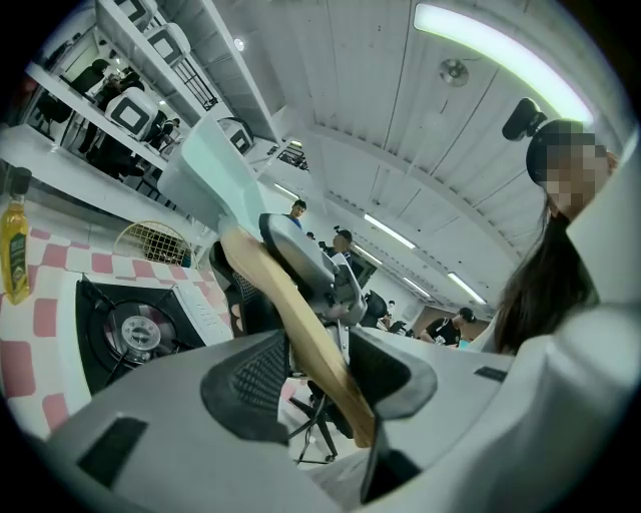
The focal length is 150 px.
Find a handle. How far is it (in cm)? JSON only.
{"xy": [301, 322], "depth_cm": 7.9}
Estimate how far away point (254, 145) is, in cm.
146.1
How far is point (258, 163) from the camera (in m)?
1.36
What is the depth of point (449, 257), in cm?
282.3
